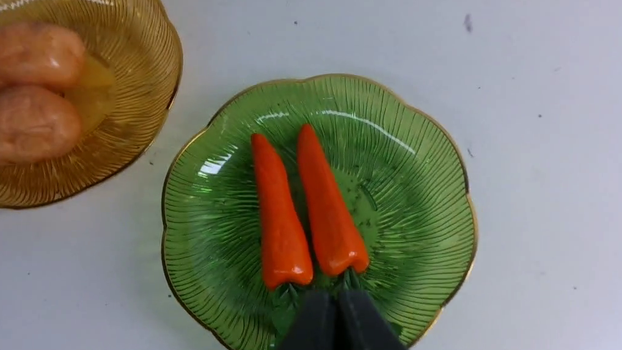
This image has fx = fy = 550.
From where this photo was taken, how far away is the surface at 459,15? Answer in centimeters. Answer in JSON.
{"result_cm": 54.7}
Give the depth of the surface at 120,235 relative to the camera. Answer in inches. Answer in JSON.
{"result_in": 19.2}
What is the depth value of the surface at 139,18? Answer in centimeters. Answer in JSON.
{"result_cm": 52.2}
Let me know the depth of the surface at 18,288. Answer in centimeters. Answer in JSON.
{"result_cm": 47.4}
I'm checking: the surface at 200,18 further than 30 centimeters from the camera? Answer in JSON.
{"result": true}
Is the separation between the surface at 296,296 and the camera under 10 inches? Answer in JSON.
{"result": false}
